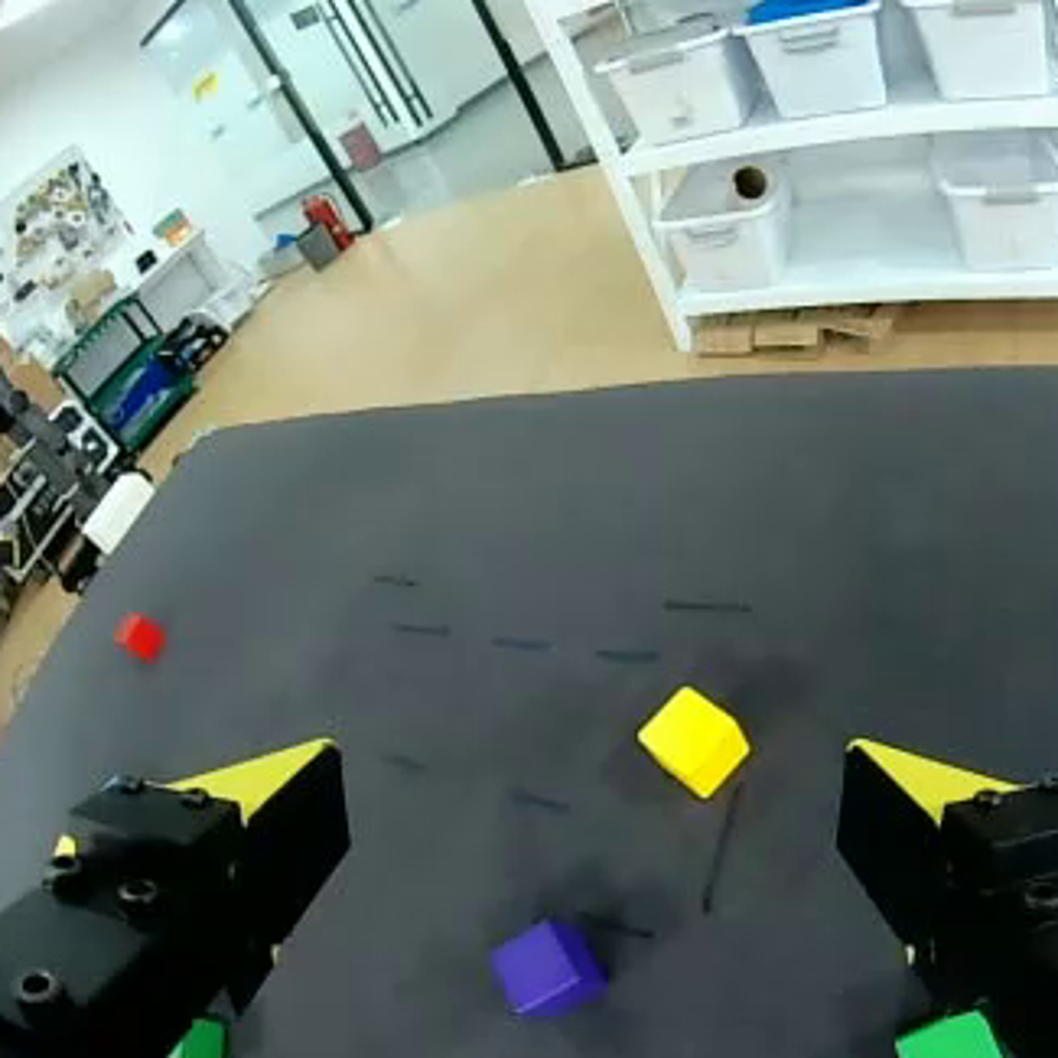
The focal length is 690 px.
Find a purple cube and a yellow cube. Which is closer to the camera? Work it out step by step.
Purple cube: pixel (548, 971), depth ≈ 21.5 cm
Yellow cube: pixel (695, 737), depth ≈ 26.5 cm
Comparison: 21.5 < 26.5
Closer to the camera: purple cube
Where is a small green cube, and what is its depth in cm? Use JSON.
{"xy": [945, 1056], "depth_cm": 15.0}
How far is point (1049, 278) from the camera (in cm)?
122.7
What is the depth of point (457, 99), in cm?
319.4
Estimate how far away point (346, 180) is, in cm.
370.1
